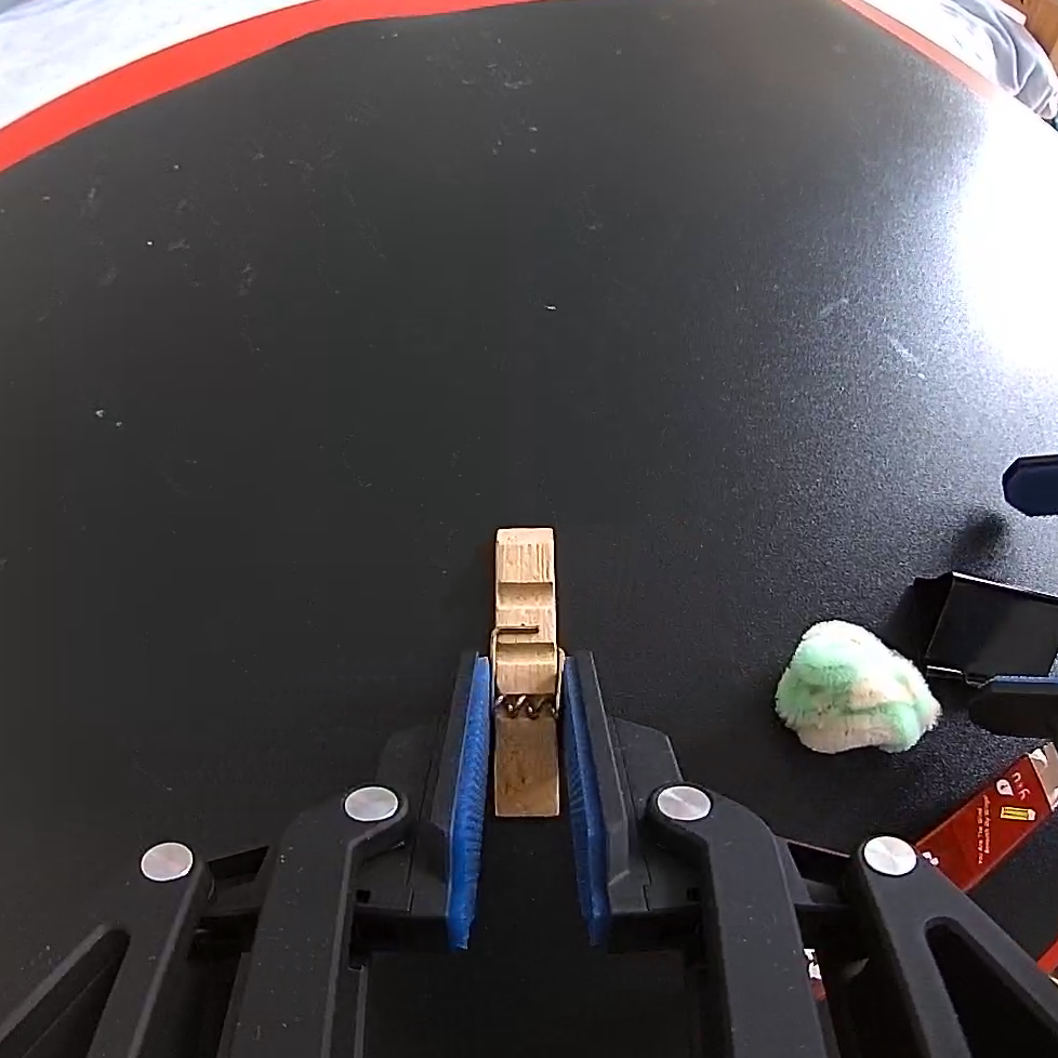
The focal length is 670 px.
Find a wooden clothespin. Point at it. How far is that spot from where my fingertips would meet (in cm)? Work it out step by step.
Where the fingertips would meet: pixel (524, 687), depth ~ 13.1 cm
Wooden clothespin: pixel (527, 643), depth ~ 12.5 cm
Ahead = object depth - fingertip depth = 12.5 - 13.1 = -0.6 cm
Right of the fingertips ~ 0.1 cm
Down from the fingertips ~ -1.0 cm
Straight-line distance = sqrt(ahead**2 + right**2 + down**2) = sqrt((-0.6)**2 + 0.1**2 + (-1.0)**2) = 1.2 cm
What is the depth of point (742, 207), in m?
0.20
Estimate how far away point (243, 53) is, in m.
0.26
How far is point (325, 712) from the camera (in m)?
0.12
